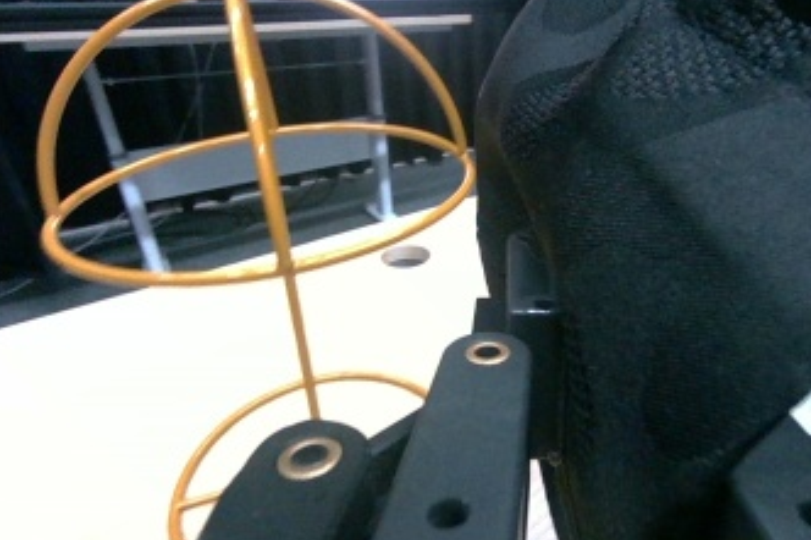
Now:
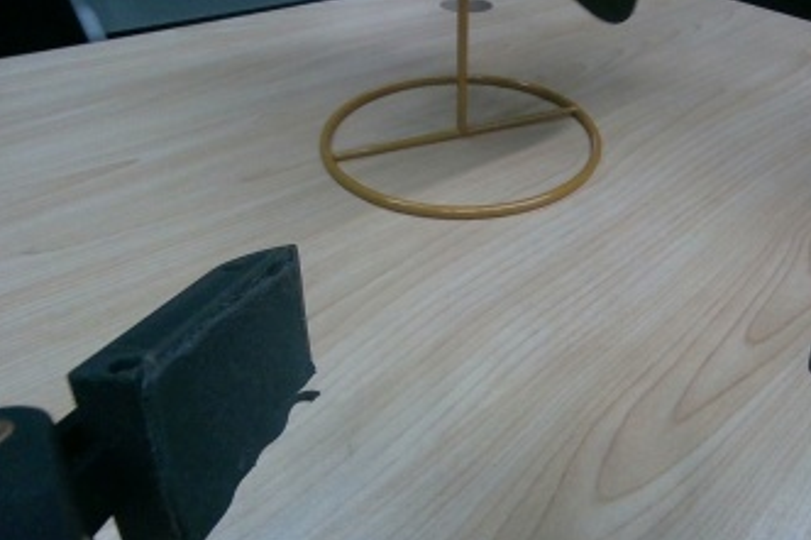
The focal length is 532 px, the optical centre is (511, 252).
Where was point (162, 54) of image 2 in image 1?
[94, 333]
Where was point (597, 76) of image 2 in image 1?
hidden
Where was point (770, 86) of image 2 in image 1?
hidden
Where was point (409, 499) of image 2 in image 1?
out of view
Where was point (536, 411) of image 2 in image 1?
out of view
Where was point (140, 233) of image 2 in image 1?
out of view
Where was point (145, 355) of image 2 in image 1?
on the gripper
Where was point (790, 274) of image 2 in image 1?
out of view
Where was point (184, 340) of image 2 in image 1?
on the gripper
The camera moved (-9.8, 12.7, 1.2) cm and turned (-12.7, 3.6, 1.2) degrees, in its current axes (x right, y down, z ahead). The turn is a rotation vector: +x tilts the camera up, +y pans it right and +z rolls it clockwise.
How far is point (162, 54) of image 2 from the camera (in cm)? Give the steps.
Same point in image 1: (94, 333)
Lens distortion: small
Corrected for the turn = (94, 333) rotated by (12.7, -3.6, -1.2) degrees = (43, 225)
Parallax in y = 225 − 54 = 171 px
Pixels from centre = 225 − 252 = -27 px
Depth = (focal length × move down − pixels from centre × move ahead) / parallax = (532 × 12.7 − (-27) × 1.2) / 171 = (6756.4 − (-32.4)) / 171 = 6788.8 / 171 = 39.7 cm
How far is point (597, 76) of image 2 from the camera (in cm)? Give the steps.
Same point in image 1: hidden, so can't triangulate
Estimated depth ≈ 38.9 cm
